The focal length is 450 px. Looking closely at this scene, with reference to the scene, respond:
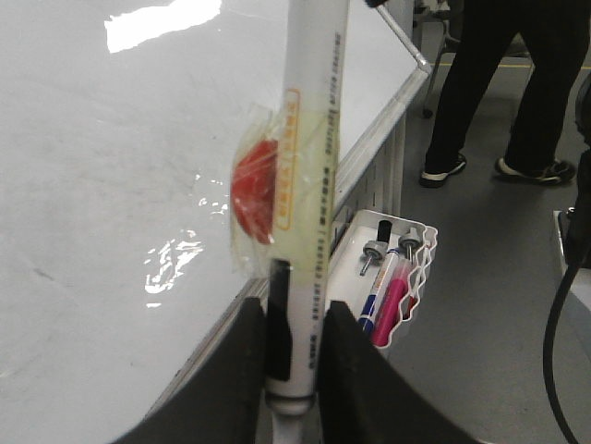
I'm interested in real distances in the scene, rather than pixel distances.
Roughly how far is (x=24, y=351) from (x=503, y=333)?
1336mm

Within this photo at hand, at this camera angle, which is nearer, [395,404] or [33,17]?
[395,404]

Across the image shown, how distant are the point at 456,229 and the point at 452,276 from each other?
0.842 feet

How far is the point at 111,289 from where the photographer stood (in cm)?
18.5

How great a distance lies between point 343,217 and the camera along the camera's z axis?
0.554 metres

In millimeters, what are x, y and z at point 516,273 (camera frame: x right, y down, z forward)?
(704, 222, 1465)

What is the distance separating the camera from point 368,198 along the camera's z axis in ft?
2.077

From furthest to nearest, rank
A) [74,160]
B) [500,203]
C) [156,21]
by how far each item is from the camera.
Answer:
[500,203] → [156,21] → [74,160]

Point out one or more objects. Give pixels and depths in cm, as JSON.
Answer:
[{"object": "white marker", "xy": [310, 156], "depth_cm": 10.8}]

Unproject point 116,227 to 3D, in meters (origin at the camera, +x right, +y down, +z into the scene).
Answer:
(-0.078, 0.010, 0.200)

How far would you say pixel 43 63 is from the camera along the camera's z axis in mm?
213

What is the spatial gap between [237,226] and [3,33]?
0.159m

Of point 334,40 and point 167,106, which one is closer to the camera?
point 334,40

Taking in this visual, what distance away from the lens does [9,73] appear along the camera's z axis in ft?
0.655

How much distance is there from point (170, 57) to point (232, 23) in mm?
82

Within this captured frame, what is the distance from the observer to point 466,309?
1.351 meters

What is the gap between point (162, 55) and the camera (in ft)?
0.889

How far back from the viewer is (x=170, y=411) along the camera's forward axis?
2.68 inches
